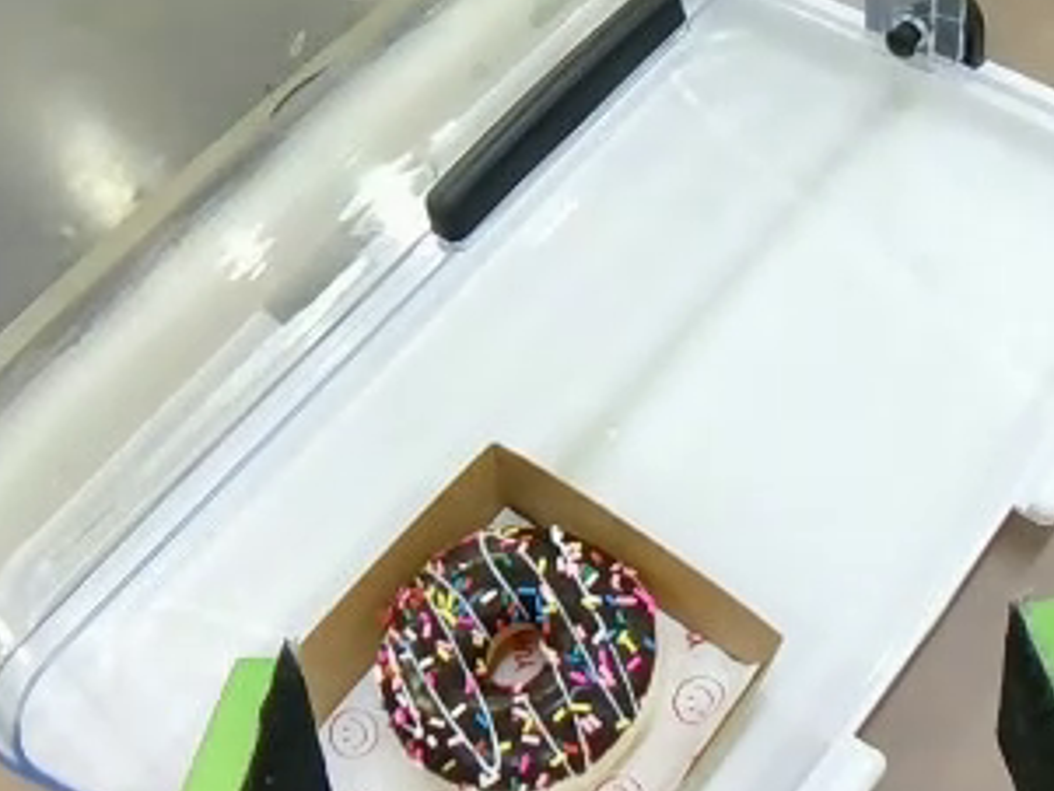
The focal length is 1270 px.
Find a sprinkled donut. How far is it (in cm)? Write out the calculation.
Location: (523, 638)
Endpoints: (454, 782), (574, 541)
Span in the image = sqrt((574 - 454)**2 + (782 - 541)**2) = 269 px
Physical span ~ 8.9 cm
Depth = focal length * physical span / span in the image = 1270 * 8.9 / 269 = 42.0 cm
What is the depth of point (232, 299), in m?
0.31
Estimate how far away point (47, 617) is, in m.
0.27
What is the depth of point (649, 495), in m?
0.46
